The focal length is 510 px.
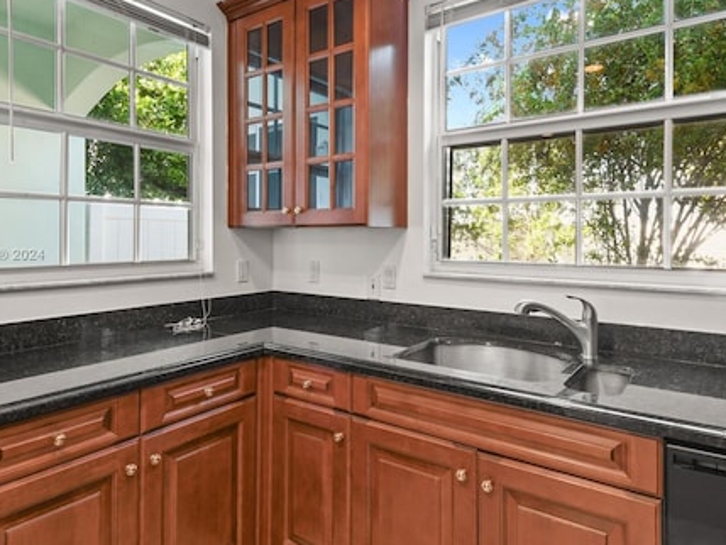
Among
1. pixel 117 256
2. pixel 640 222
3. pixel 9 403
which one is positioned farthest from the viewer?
pixel 117 256

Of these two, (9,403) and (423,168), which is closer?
(9,403)

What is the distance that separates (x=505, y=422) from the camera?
1453 millimetres

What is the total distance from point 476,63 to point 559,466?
1.69m

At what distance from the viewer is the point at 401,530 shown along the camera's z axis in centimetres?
168

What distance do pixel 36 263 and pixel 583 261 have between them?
2.13 meters

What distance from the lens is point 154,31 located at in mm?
2284

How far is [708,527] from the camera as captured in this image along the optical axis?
1.16m

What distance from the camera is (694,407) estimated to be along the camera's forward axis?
1267 millimetres

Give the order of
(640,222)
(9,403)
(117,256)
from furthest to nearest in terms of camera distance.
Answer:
1. (117,256)
2. (640,222)
3. (9,403)

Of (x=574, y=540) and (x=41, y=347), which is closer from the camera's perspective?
(x=574, y=540)

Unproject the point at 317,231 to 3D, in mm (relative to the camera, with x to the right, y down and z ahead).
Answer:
(-242, -223, 2696)

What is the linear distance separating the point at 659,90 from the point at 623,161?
0.27m

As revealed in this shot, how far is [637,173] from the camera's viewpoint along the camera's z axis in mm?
1881

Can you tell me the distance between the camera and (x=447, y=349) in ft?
6.92

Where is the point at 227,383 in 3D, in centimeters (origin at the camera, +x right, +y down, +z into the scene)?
(-49, 40, 187)

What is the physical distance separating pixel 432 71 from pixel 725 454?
1830 mm

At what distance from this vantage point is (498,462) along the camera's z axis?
4.81 ft

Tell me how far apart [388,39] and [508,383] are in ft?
5.05

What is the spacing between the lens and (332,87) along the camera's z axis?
2.17 m

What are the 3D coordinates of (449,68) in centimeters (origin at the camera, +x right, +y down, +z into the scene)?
(40, -94, 229)

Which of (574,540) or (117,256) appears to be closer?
(574,540)

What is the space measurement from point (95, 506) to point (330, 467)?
2.43 feet
